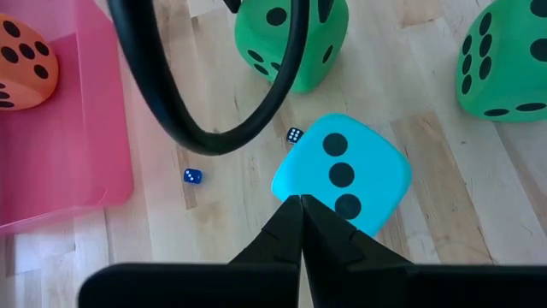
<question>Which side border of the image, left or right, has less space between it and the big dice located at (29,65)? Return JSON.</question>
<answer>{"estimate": "left"}</answer>
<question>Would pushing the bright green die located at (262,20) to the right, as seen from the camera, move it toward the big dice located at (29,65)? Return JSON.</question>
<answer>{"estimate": "no"}</answer>
